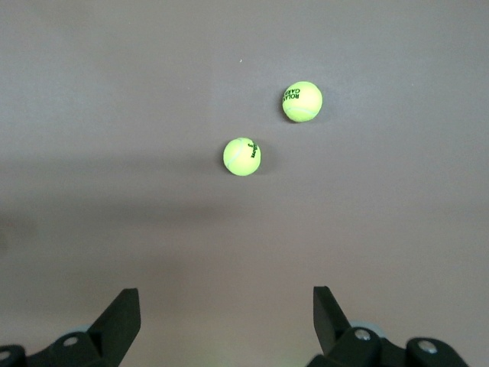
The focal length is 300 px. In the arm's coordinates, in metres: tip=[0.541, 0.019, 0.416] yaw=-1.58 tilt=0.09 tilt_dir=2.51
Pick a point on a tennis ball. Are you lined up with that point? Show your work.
Tennis ball: at (302, 97)
Spot straight below the gripper: (250, 173)
Offset right in the picture ≈ 0.090 m
Offset up in the picture ≈ 0.137 m
Picture right, in the arm's axes = (cos(yaw), sin(yaw)) = (cos(-1.58), sin(-1.58)) = (-0.009, -1.000)
Picture up, in the arm's axes = (-sin(yaw), cos(yaw)) = (1.000, -0.009)
Move = offset right · picture right + offset up · picture up = 0.090 · (-0.009, -1.000) + 0.137 · (1.000, -0.009) = (0.136, -0.091) m
New position = tip + move = (0.541, 0.019) + (0.136, -0.091) = (0.677, -0.072) m
Distance to move = √(0.136² + (-0.091)²) = 0.164 m
Lined up (within 0.02 m)? 0.164 ≥ 0.02, so no
